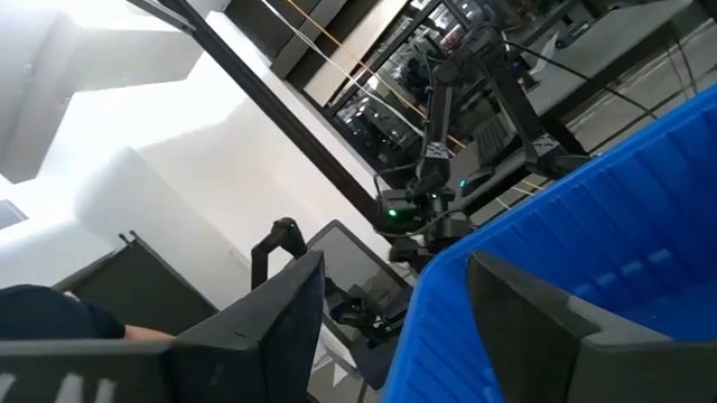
depth to the point at column 136, row 253: 6.7 feet
the point at column 92, row 71 depth estimate: 8.7 feet
larger camera distance the point at column 519, row 338 or the point at column 127, row 181: the point at column 127, row 181
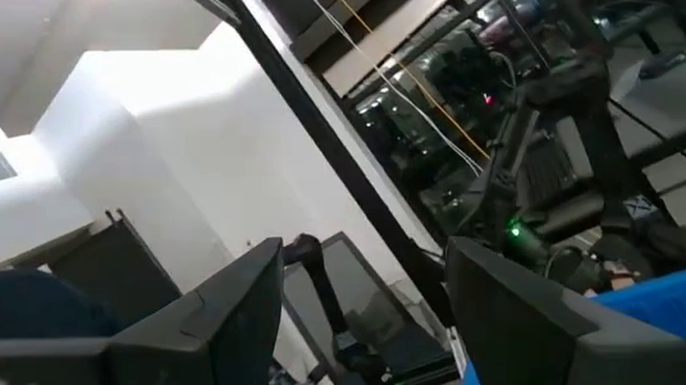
depth to the point at column 222, row 220: 10.3 feet
the point at column 447, row 150 depth estimate: 12.0 feet
larger camera distance the point at column 278, row 18 or the point at column 19, row 223: the point at column 278, row 18
